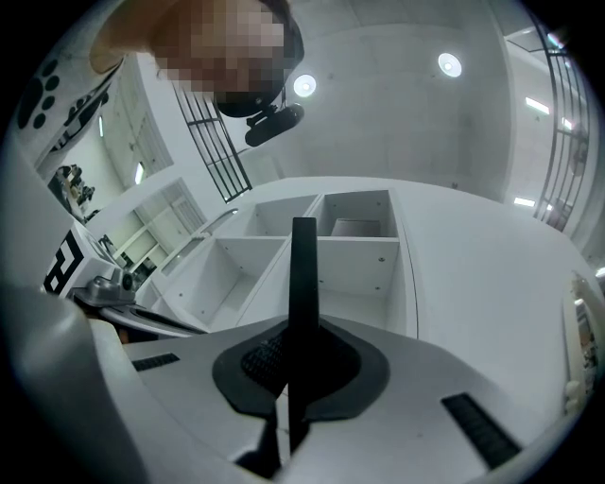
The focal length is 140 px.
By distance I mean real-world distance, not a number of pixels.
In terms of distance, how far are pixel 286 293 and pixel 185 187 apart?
2.71m

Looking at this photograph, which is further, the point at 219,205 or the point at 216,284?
the point at 219,205

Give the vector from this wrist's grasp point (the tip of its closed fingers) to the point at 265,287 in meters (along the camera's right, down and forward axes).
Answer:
(-0.085, 0.048, 0.203)

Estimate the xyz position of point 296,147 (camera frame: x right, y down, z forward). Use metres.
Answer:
(-0.232, -2.284, 3.064)

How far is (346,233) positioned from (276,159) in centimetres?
382.6

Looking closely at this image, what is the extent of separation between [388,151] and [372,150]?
0.962ft

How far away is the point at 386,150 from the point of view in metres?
2.12

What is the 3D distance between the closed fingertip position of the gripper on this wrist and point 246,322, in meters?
0.22

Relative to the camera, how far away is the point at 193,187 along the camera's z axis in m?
1.97

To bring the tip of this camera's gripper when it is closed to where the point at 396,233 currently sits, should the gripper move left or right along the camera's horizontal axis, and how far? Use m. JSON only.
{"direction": "right", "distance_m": 0.252}

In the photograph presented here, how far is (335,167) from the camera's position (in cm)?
285.6

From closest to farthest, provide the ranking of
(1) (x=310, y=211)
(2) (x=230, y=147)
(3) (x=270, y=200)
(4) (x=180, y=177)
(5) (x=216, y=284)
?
(1) (x=310, y=211) → (5) (x=216, y=284) → (3) (x=270, y=200) → (4) (x=180, y=177) → (2) (x=230, y=147)

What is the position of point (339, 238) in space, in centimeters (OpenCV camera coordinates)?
(8.9, -1.2, 37.1)

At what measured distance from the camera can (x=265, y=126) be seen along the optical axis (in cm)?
18.2

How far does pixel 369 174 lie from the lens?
255.8 centimetres

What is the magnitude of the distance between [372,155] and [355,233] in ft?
8.93

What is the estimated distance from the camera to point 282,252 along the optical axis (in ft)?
1.27

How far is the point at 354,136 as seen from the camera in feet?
7.37

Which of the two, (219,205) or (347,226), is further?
(219,205)

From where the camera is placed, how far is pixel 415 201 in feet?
2.98

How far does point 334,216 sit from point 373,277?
380mm

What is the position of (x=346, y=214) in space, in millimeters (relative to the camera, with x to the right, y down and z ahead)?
(194, -139, 665)

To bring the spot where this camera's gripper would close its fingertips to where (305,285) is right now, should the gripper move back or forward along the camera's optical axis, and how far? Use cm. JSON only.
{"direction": "back", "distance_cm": 1.9}

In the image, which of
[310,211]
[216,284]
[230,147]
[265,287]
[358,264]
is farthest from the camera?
[230,147]

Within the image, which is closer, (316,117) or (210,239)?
(210,239)

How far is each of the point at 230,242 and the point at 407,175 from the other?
3.03 meters

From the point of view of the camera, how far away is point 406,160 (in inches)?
80.75
